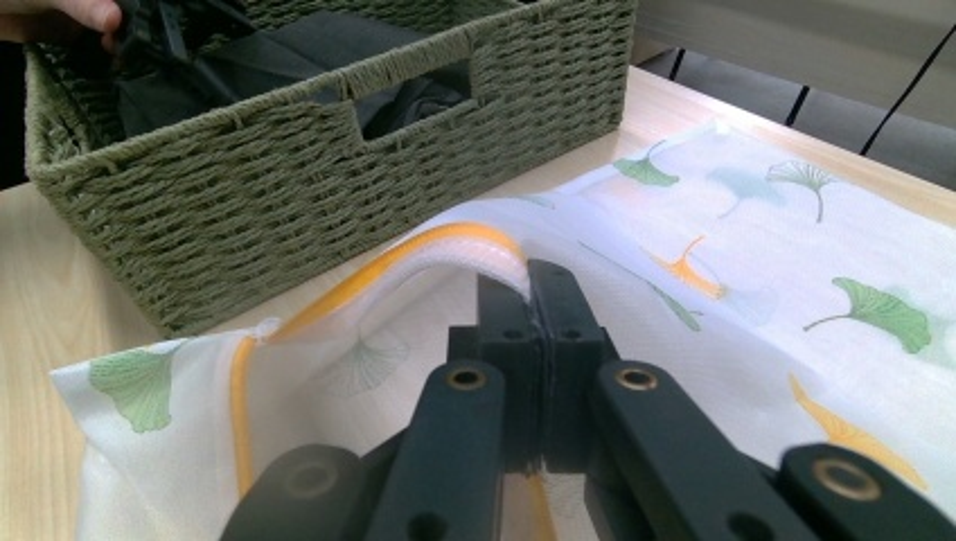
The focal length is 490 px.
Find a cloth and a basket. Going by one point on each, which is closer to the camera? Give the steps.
Cloth: at (765, 278), depth ~ 28.8 cm
Basket: at (219, 206), depth ~ 25.5 cm
Depths: 25.5 < 28.8
Closer to the camera: basket
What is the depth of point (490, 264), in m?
0.113
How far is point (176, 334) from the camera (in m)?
0.280
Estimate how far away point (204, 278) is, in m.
0.272
